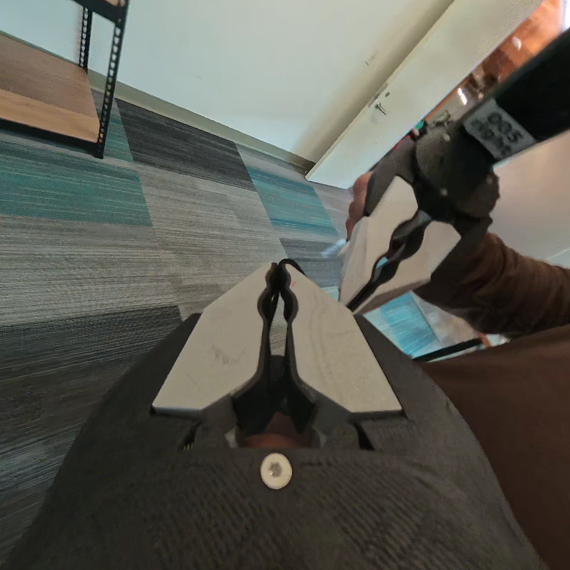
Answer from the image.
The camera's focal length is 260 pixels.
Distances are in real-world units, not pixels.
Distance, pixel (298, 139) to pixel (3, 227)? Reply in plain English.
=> Around 236.5 cm.
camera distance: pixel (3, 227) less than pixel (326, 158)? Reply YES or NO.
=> YES
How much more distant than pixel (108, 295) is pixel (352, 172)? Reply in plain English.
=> About 214.7 cm further away.
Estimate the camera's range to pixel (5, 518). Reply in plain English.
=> 62.6 cm, roughly.
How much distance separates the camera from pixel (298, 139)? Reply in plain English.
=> It's 259.7 cm away.
